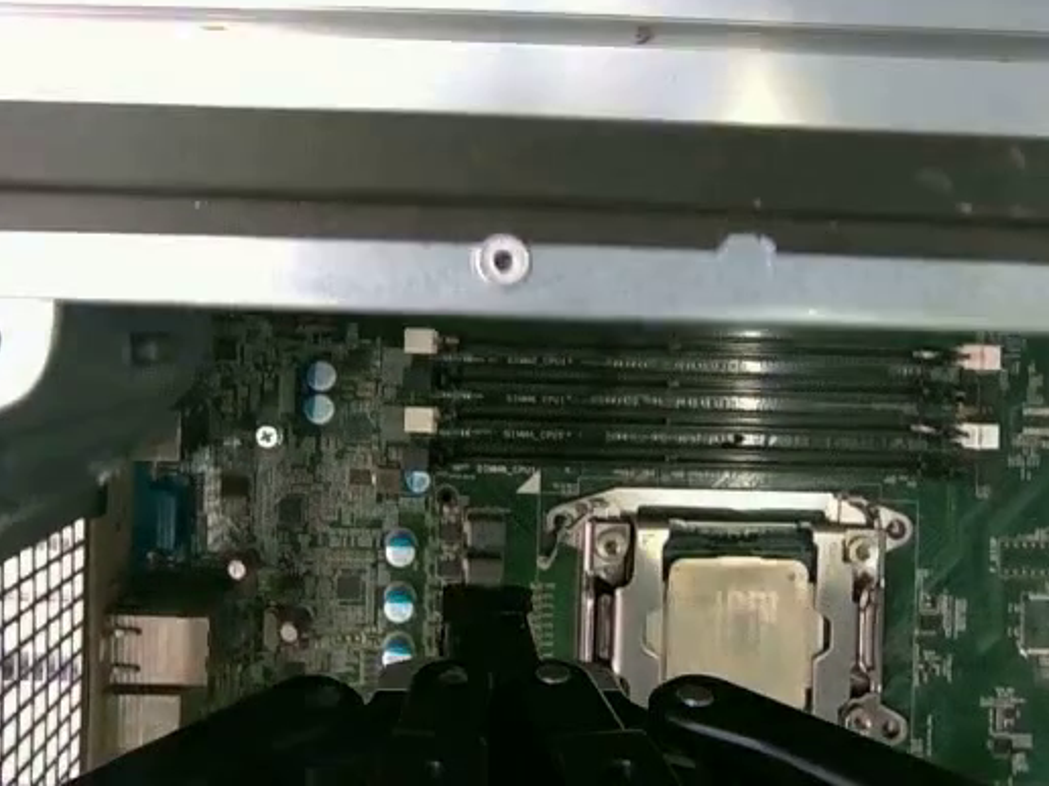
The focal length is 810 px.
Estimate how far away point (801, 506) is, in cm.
22.2
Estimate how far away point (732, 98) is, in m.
0.253
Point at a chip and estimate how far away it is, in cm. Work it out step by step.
Position in the image: (736, 612)
Endpoints: (664, 622), (816, 635)
Span in the image = sqrt((816 - 664)**2 + (635 - 622)**2) = 153 px
Real span ~ 4.2 cm
Distance = focal length * real span / span in the image = 810 * 4.2 / 153 = 22.2 cm
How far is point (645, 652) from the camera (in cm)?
21.6
